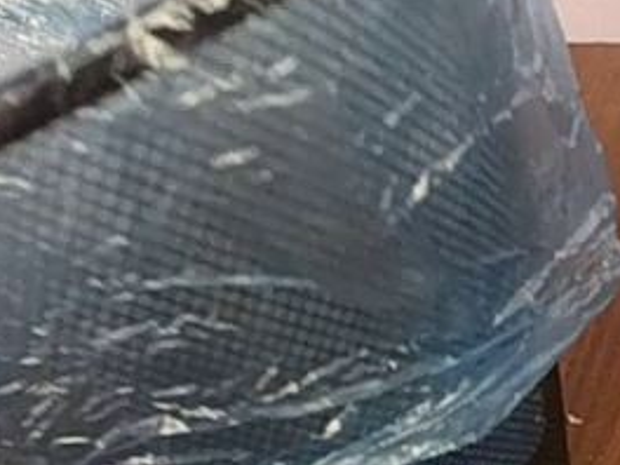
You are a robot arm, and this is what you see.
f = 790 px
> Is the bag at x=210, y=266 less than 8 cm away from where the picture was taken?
No
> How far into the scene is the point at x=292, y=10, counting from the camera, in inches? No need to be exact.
5 in
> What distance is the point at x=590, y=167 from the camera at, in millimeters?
209 mm
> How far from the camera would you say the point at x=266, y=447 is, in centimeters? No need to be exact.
17 cm
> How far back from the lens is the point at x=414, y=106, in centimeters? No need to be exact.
15 cm
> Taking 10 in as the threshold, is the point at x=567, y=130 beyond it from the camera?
No
